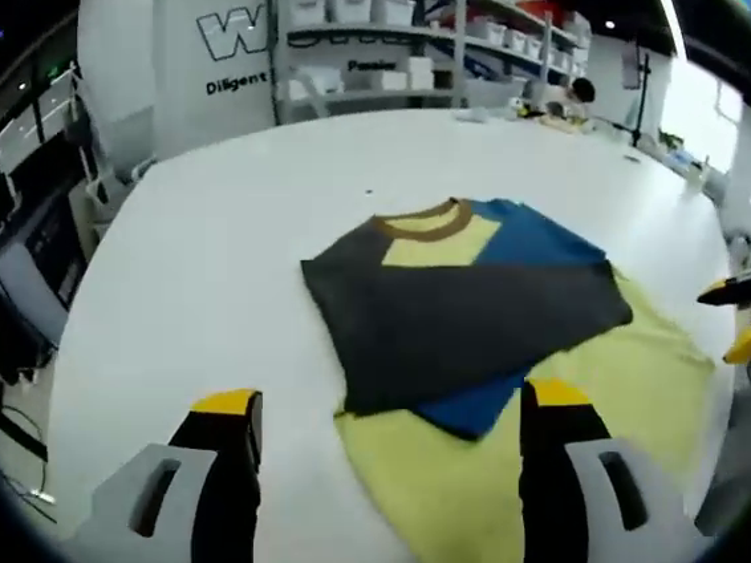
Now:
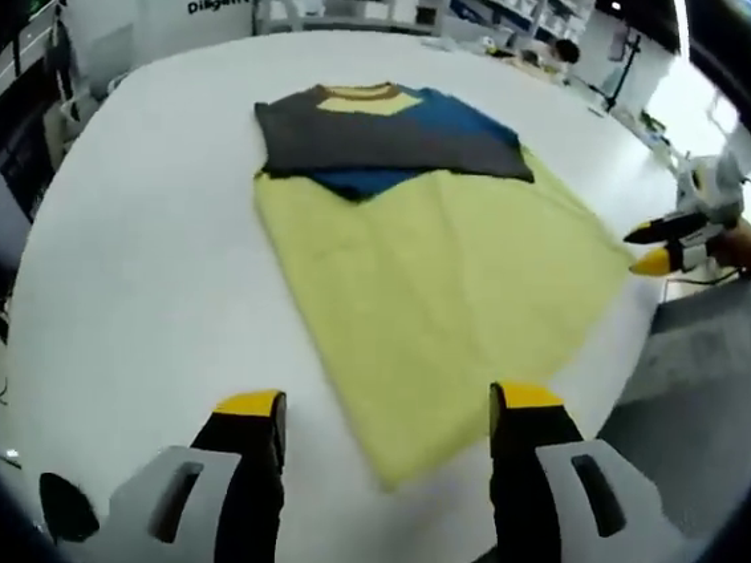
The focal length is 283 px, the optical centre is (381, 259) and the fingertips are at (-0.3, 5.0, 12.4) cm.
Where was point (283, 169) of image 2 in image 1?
[371, 401]
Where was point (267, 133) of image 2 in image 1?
[327, 321]
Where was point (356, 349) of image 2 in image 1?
out of view
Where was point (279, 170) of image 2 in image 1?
[366, 404]
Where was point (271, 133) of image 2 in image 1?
[333, 320]
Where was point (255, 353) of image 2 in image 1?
out of view
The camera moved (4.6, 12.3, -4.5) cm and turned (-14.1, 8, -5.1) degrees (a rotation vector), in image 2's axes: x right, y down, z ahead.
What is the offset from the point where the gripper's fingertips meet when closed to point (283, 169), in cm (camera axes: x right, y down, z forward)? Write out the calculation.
Same point in image 1: (371, 401)
Lens distortion: too large to triangulate
Depth ≈ 21.9 cm
Right of the camera ≈ -8.2 cm
Down from the camera ≈ -7.6 cm
Offset = (right, down, depth) − fingertips = (-8.2, -7.6, 21.9) − (-0.3, 5.0, 12.4) = (-7.9, -12.6, 9.5) cm
If I closed now, would that point be between the fingertips? no
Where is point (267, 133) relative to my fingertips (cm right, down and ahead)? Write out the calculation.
Same point in image 1: (327, 321)
Lens distortion: too large to triangulate
Depth ≈ 25.5 cm
Right of the camera ≈ -11.8 cm
Down from the camera ≈ -13.1 cm
Offset = (right, down, depth) − fingertips = (-11.8, -13.1, 25.5) − (-0.3, 5.0, 12.4) = (-11.5, -18.1, 13.1) cm
If I closed now, would that point be between the fingertips? no
